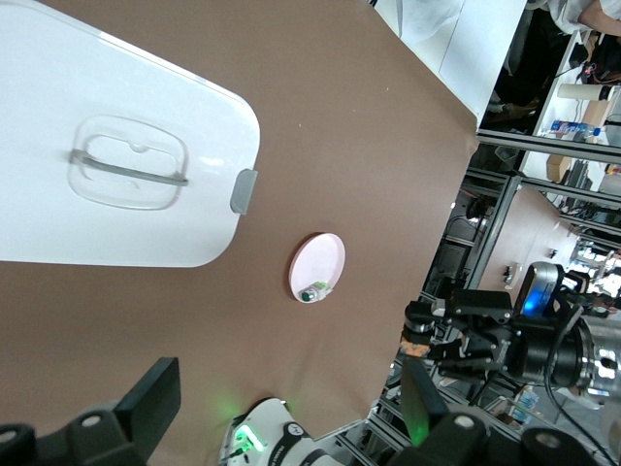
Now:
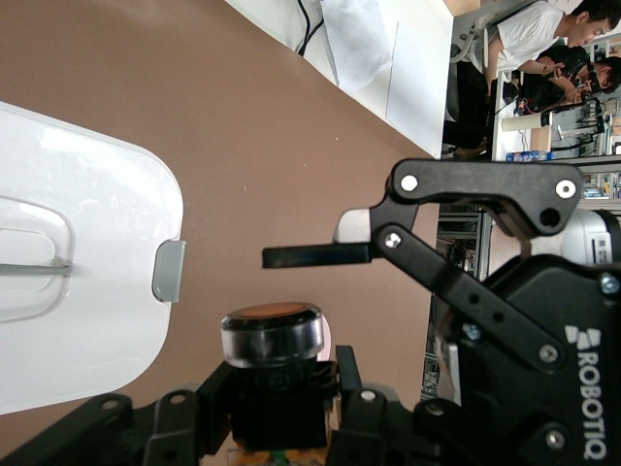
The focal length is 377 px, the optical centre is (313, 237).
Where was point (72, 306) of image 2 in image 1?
[180, 206]
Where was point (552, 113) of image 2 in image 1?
[615, 87]
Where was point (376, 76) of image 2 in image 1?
[440, 29]
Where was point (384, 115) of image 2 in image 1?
[438, 69]
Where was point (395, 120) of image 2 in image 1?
[447, 76]
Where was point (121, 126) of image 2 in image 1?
[213, 62]
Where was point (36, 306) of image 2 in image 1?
[161, 202]
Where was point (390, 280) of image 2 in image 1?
[406, 223]
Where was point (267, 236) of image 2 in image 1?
[310, 168]
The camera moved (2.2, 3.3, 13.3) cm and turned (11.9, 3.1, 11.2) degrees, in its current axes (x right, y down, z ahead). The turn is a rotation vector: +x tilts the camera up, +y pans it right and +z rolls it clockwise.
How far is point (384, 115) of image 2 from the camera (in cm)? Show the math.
Same point in image 1: (438, 69)
Lens distortion: small
With the camera's turn undone = (438, 69) rotated by (-11.9, -3.1, -11.2) degrees = (383, 140)
Shift in y = 140 - 115 = 25 px
Pixels from centre = 140 - 237 = -97 px
Depth = (focal length * move down - pixels from centre * move ahead) / shift = (377 * 3.3 - (-97) * 13.3) / 25 = (1244.1 - (-1290.1)) / 25 = 2534.2 / 25 = 101.4 cm
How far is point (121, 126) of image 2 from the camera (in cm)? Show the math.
Same point in image 1: (213, 62)
Lens distortion: small
With the camera's turn undone = (213, 62) rotated by (-11.9, -3.1, -11.2) degrees = (175, 170)
Shift in x = 175 - 121 = 54 px
Pixels from centre = 175 - 313 = -138 px
Depth = (focal length * move right - pixels from centre * move ahead) / shift = (377 * 2.2 - (-138) * 13.3) / 54 = (829.4 - (-1835.4)) / 54 = 2664.8 / 54 = 49.3 cm
